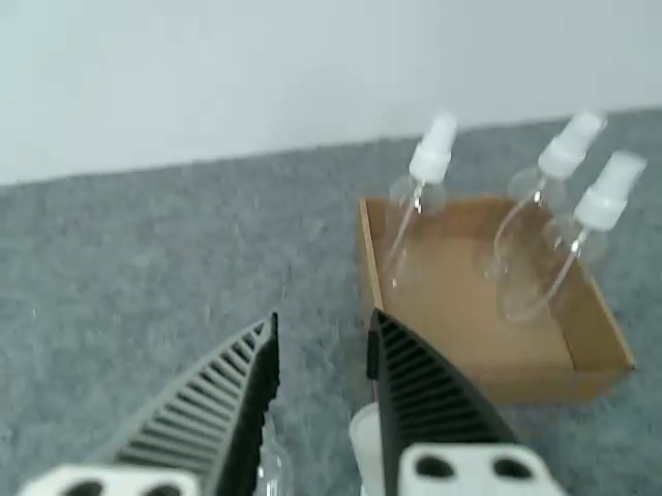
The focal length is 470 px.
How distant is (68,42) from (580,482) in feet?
1.606

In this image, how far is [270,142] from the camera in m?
0.500

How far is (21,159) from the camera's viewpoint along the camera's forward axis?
17.60 inches

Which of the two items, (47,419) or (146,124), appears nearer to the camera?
(47,419)

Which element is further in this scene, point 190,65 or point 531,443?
point 190,65

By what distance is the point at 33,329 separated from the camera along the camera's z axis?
0.342 meters

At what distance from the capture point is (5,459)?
29.0 centimetres

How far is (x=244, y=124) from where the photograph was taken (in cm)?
47.9

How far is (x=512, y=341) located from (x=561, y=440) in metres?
0.079

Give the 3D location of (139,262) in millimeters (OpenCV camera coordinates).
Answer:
(-155, 8, 381)

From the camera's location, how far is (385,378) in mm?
101

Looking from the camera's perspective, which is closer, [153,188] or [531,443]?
[531,443]

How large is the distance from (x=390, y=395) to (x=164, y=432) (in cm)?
4.3

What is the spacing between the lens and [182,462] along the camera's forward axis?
77 mm

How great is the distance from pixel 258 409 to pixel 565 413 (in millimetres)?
278

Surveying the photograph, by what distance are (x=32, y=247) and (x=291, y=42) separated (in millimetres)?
286

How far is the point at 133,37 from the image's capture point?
0.392m

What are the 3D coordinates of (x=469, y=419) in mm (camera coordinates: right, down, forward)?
(25, 30, 86)

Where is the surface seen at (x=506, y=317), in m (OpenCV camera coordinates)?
(0.140, 0.052, 0.372)

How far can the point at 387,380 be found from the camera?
0.324 feet

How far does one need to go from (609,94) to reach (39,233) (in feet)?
2.042
